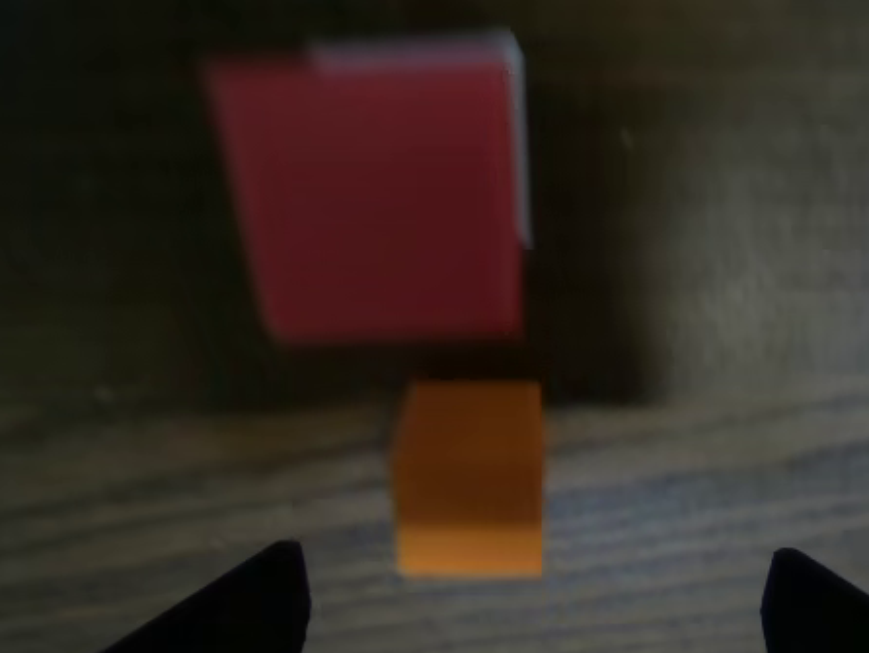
Query: Along whichever side is longest, how long is the orange cube @ x=470, y=441? Roughly is fine.
Result: My estimate is 4 cm.
Query: Can you tell whether the orange cube @ x=470, y=441 is broader than 6 cm?
Result: no
Query: Could you estimate how far the orange cube @ x=470, y=441 is from the camera? Roughly is fine.
Result: 11 cm or so.
